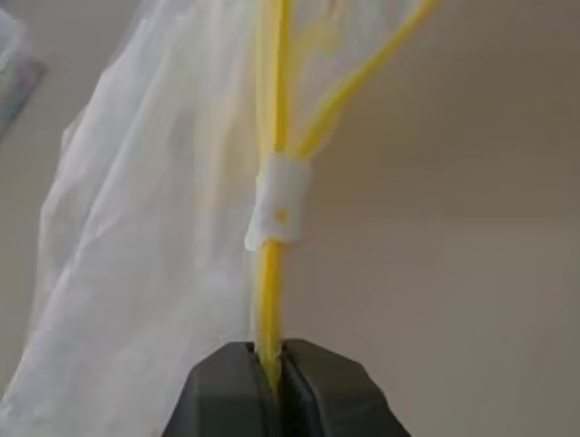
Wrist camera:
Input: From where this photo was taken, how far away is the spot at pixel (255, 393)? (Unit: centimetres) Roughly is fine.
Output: 8 cm
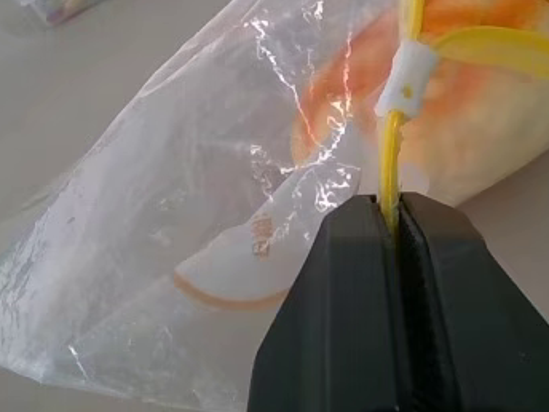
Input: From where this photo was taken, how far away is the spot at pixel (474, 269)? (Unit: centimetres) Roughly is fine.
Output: 7 cm
